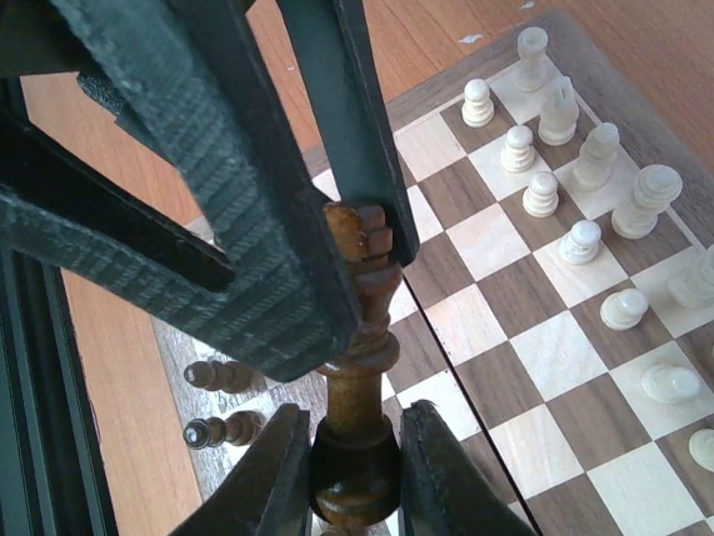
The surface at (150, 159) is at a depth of 34.9 centimetres.
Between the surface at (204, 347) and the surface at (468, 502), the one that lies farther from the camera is the surface at (204, 347).
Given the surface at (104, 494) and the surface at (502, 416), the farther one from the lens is the surface at (104, 494).
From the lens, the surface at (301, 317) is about 6.0 centimetres away.
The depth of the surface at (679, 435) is 19.9 centimetres.
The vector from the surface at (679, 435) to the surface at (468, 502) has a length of 18.8 centimetres.
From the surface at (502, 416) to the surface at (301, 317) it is 18.3 centimetres.
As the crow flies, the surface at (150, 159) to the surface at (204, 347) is 15.9 centimetres.
